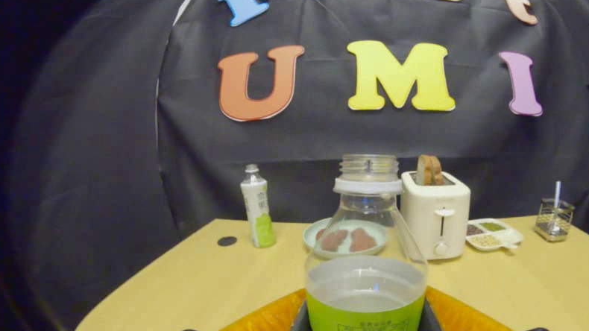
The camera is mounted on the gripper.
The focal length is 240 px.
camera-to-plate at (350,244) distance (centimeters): 9.7
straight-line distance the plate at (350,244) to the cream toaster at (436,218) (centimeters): 36.4
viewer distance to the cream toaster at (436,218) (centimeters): 37.0
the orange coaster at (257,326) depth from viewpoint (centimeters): 9.1
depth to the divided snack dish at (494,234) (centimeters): 40.1
